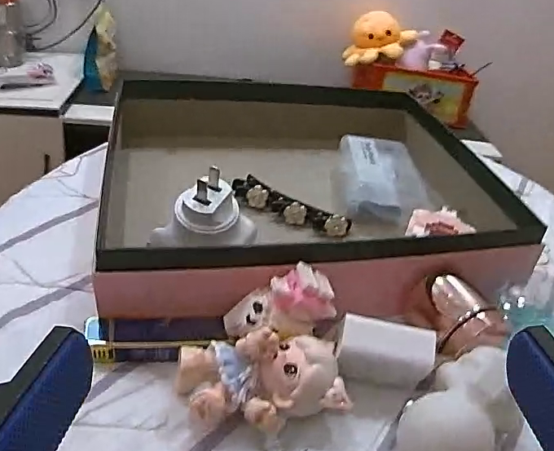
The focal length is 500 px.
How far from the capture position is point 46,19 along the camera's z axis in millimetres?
1323

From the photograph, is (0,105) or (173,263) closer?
(173,263)

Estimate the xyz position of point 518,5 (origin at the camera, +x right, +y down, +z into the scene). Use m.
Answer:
(0.795, -0.714, 1.405)

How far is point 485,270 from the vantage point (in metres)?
0.304

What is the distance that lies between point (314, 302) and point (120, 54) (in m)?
1.394

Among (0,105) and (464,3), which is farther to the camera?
(464,3)

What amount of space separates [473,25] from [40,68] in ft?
4.328

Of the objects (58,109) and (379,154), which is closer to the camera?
(379,154)

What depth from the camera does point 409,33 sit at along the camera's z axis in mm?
1306

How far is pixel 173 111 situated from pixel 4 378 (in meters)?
0.281

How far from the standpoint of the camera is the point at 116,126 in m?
0.371

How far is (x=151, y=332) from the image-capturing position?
25.3 cm

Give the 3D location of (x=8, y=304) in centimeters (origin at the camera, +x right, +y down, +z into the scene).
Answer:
(-15.5, 4.8, 26.0)

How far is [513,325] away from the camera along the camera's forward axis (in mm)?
277

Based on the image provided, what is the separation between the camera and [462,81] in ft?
4.350

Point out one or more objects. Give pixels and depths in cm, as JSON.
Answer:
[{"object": "doll", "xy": [265, 371], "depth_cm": 22.6}]

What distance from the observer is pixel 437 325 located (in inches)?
10.53

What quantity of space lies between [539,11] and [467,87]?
1.537ft
